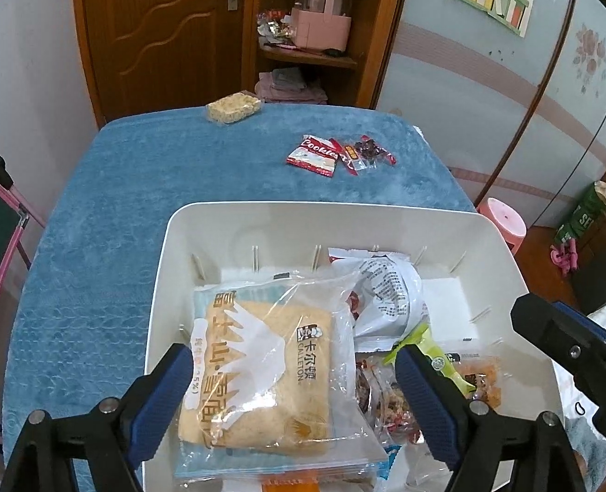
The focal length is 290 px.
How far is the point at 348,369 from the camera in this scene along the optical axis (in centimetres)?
17.0

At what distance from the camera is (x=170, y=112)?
1.592 ft

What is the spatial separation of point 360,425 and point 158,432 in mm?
122

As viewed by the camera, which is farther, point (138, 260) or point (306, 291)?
point (138, 260)

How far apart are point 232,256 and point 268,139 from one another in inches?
9.98

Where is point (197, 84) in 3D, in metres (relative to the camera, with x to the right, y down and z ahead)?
(-0.526, -0.846, 1.229)

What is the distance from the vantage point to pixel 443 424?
0.207 feet

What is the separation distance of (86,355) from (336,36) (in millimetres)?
1040

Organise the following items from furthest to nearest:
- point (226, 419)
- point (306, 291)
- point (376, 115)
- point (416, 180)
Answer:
point (376, 115) > point (416, 180) > point (306, 291) > point (226, 419)

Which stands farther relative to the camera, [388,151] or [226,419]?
[388,151]

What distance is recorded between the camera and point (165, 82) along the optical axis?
117.1cm

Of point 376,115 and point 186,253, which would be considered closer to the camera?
point 186,253

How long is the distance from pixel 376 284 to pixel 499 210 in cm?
121.5

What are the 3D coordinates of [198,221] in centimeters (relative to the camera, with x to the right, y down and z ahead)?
(-8.7, -2.2, 22.6)

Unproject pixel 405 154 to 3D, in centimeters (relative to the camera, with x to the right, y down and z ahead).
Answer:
(18.5, -16.7, 47.5)

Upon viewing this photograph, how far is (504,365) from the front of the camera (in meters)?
0.216

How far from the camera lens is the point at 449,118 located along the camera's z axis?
89.3 centimetres

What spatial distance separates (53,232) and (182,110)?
343 millimetres

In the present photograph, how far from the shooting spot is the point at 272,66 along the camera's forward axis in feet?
3.963

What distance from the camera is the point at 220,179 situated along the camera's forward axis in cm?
36.7

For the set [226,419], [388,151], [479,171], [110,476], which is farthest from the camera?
[479,171]

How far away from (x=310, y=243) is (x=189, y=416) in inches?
7.11

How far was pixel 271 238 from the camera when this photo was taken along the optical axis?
0.842ft
